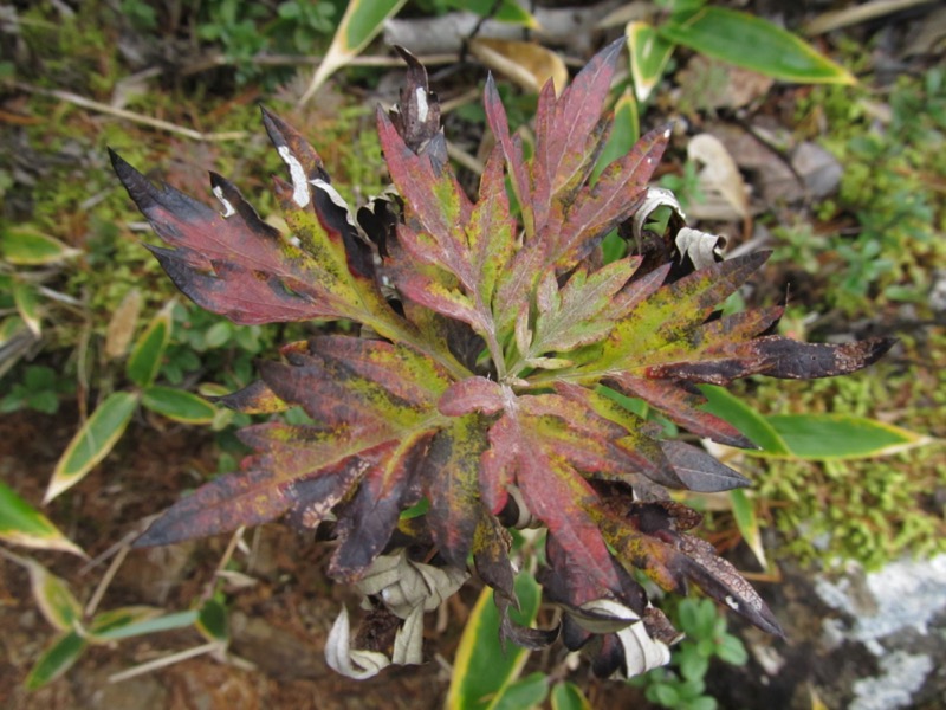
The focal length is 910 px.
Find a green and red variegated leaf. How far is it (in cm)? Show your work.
Location: (237, 257)
Opposite edges: (114, 165), (362, 316)
Apparent span = sqrt((362 - 114)^2 + (316 - 165)^2) = 290 px
Real span: about 8.3 cm
Distance = focal length * real span / apparent span = 910 * 8.3 / 290 = 26.0 cm
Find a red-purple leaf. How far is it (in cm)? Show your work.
Location: (775, 359)
Opposite edges: (647, 370), (895, 342)
Apparent span = sqrt((895 - 647)^2 + (370 - 342)^2) = 250 px
Real span: about 7.0 cm
Distance = focal length * real span / apparent span = 910 * 7.0 / 250 = 25.5 cm
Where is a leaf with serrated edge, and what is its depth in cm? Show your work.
Location: (554, 494)
Opposite edges: (503, 418), (615, 587)
Apparent span = sqrt((615 - 503)^2 + (587 - 418)^2) = 203 px
Real span: about 5.4 cm
Distance = focal length * real span / apparent span = 910 * 5.4 / 203 = 24.2 cm
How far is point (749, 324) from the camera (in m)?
0.252
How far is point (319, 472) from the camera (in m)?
0.237
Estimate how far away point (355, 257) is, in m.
0.269
